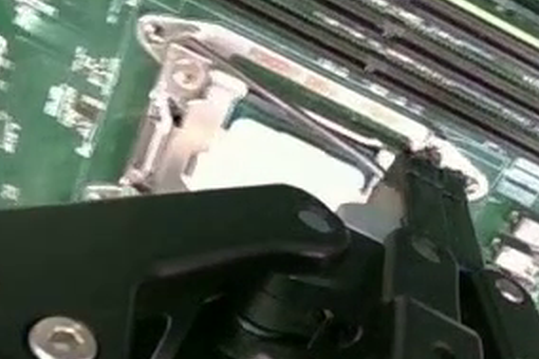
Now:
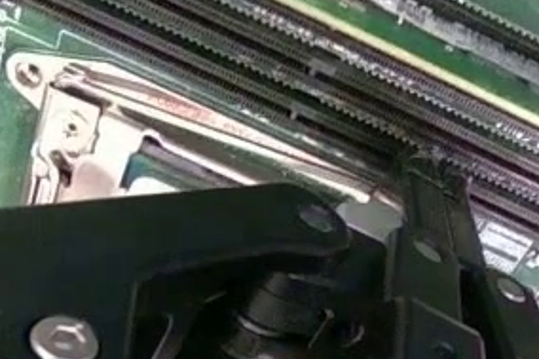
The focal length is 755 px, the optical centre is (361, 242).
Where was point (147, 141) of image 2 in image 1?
[246, 90]
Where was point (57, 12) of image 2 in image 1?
out of view
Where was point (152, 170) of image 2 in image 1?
[249, 114]
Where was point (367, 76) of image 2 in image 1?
[425, 38]
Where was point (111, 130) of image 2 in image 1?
[217, 80]
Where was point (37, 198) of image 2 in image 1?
[150, 136]
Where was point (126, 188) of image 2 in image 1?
[225, 130]
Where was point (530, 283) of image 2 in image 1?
out of view
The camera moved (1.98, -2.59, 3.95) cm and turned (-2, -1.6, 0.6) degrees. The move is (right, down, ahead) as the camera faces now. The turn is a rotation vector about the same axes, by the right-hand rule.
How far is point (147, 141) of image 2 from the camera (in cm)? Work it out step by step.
Same point in image 1: (246, 90)
Lens distortion: small
Without the rotation = (246, 90) rotated by (2, 1.6, -0.6) degrees = (265, 64)
Disparity in x = 265 - 147 = 118 px
Pixels from centre = 265 - 361 = -96 px
Depth = (focal length * move right - pixels from centre * move ahead) / disparity = (755 * 1.98 - (-96) * 3.95) / 118 = (1494.9 - (-379.2)) / 118 = 1874.1 / 118 = 15.9 cm
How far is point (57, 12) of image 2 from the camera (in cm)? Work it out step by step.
Same point in image 1: out of view, so can't triangulate
Depth by eye ~ 14.3 cm
